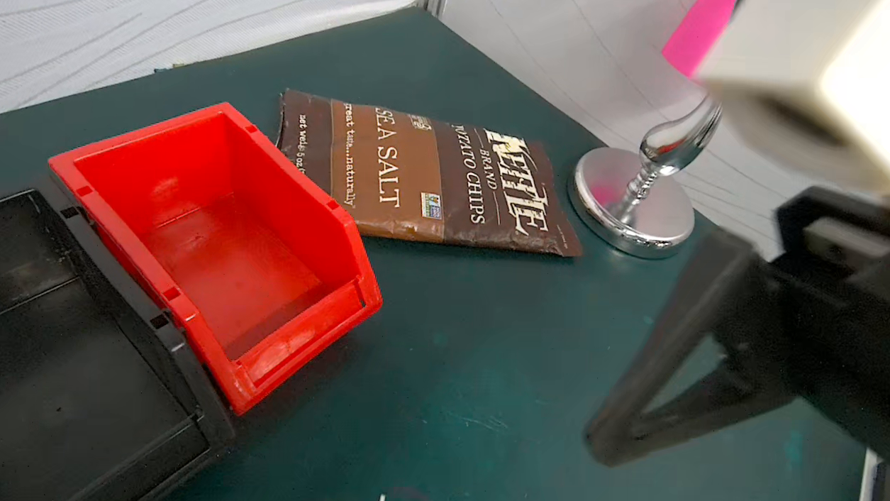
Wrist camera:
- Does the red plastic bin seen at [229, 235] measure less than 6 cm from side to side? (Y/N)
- N
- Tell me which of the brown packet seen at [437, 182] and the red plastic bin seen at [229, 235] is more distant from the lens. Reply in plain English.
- Out of the brown packet seen at [437, 182] and the red plastic bin seen at [229, 235], the one further from the camera is the brown packet.
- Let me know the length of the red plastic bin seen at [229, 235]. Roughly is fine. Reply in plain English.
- From one end to the other, the red plastic bin seen at [229, 235] is roughly 18 cm.
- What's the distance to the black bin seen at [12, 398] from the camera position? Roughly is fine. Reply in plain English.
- The z-distance from the camera to the black bin seen at [12, 398] is 27 cm.
